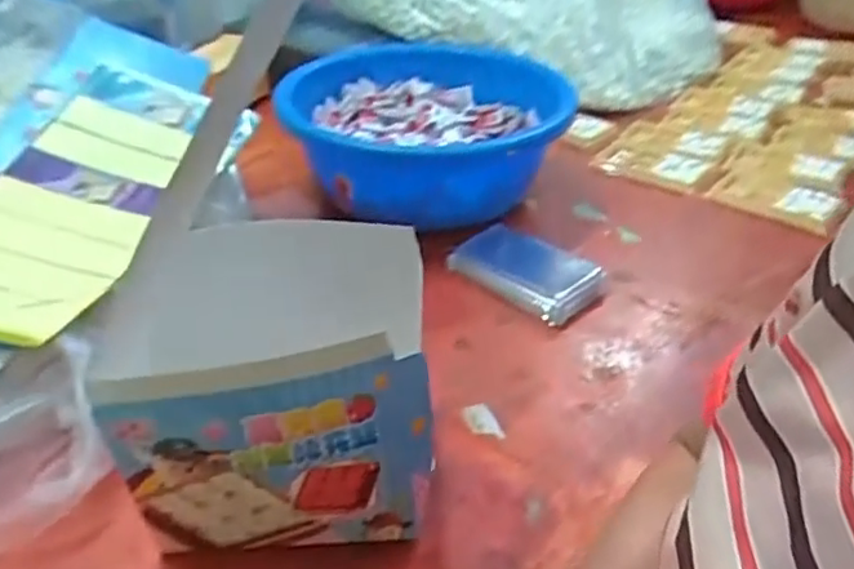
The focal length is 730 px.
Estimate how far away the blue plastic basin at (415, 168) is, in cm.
82.7
